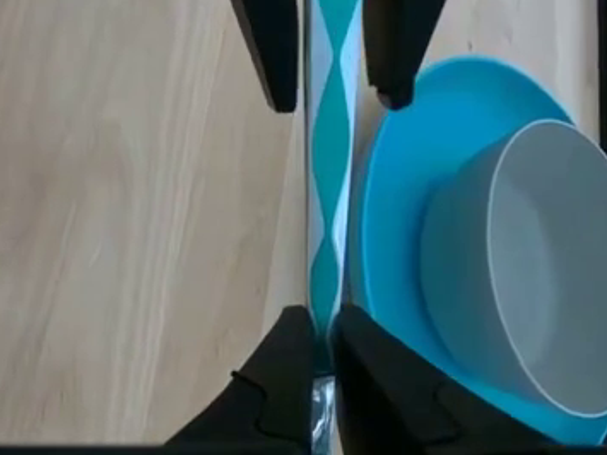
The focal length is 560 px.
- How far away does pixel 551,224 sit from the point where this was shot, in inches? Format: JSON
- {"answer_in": 14.7}
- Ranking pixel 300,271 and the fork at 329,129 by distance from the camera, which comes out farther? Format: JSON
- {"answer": "pixel 300,271"}
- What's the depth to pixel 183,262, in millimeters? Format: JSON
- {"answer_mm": 235}
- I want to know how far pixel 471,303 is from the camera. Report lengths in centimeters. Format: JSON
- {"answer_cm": 26.9}
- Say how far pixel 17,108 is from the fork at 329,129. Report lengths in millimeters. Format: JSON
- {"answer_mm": 163}
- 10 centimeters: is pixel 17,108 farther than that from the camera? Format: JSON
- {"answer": true}
